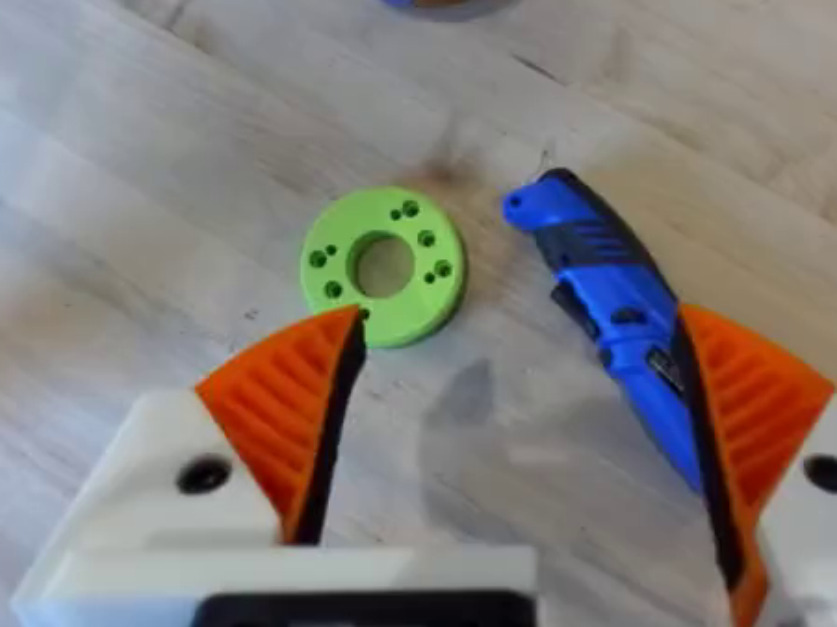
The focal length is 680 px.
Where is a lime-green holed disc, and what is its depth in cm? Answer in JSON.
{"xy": [377, 214], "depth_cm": 36.7}
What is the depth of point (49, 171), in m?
0.406
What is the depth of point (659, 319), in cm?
32.7
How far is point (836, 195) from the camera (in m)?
0.378
